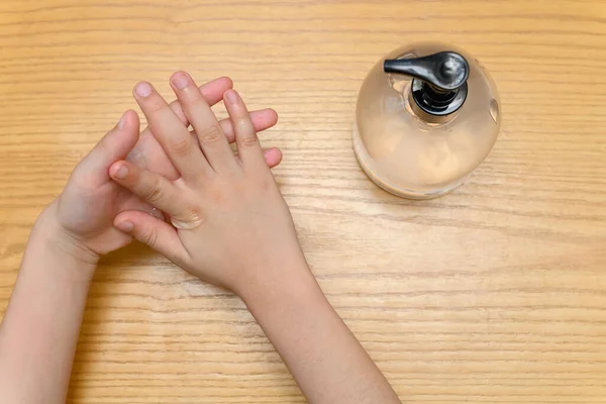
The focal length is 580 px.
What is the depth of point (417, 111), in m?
0.454
